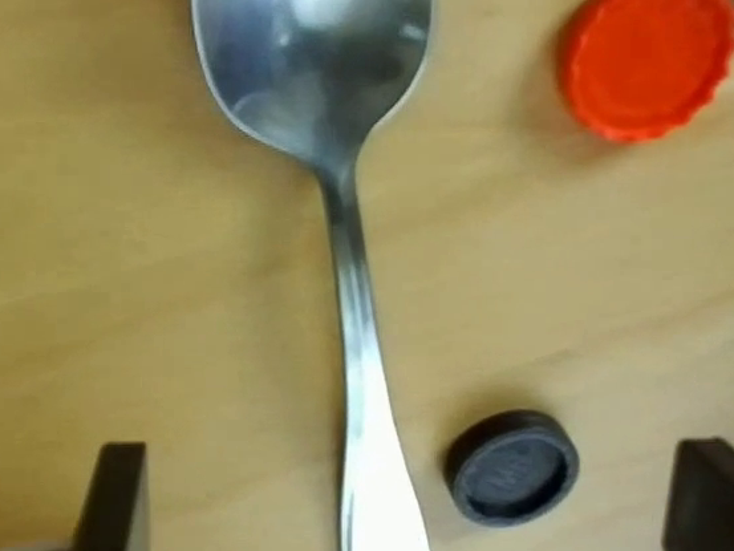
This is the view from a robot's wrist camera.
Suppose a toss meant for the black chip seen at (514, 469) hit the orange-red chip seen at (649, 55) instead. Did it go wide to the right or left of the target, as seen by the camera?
Right
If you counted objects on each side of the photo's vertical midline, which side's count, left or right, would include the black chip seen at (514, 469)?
Right
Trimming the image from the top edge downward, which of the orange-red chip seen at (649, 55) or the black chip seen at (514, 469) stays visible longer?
The black chip
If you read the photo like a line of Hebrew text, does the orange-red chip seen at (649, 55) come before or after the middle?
Before
